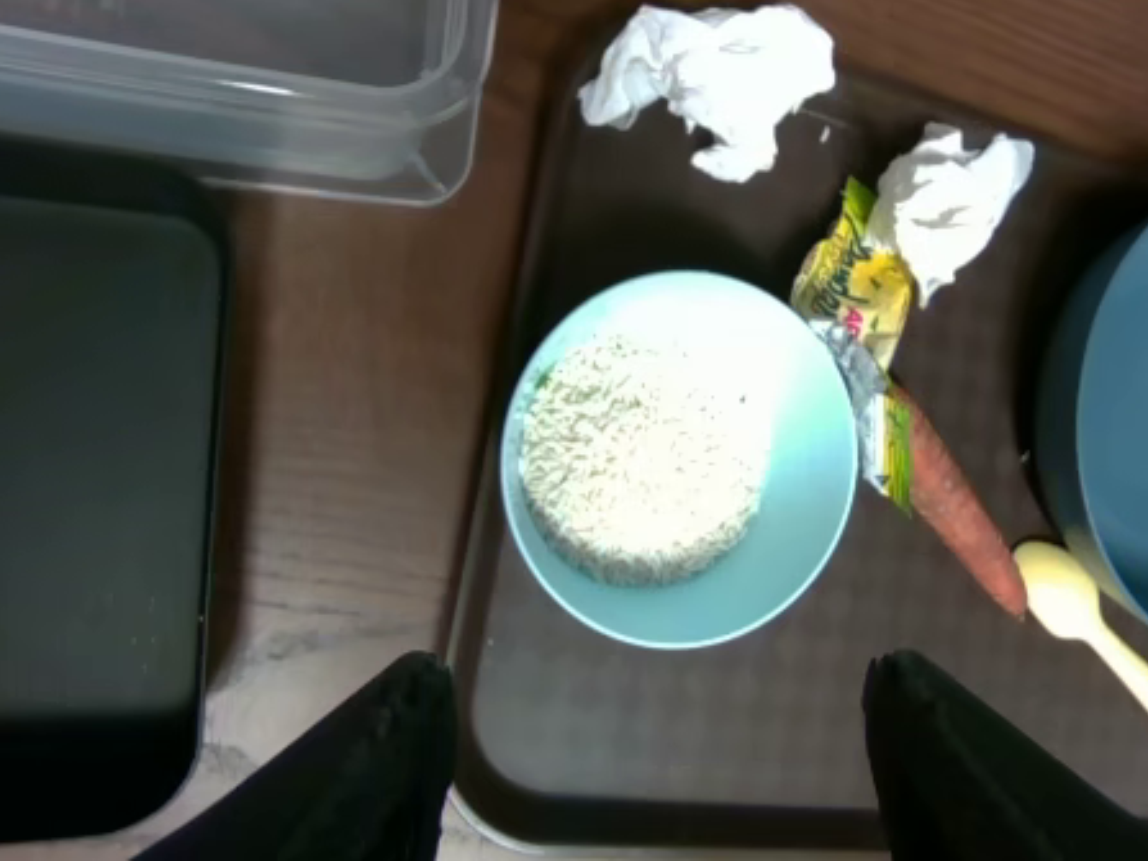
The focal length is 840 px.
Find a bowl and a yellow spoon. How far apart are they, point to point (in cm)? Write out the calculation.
Bowl: pixel (702, 612), depth ≈ 28.3 cm
Yellow spoon: pixel (1061, 587), depth ≈ 35.2 cm
Offset across the image ≈ 15.7 cm
Depth offset = 35.2 − 28.3 = 6.9 cm
Distance = √(offset across the image² + depth offset²) = √(15.7² + 6.9²) = 17.1 cm
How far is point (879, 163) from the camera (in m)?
0.335
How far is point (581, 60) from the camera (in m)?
0.299
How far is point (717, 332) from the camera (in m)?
0.292
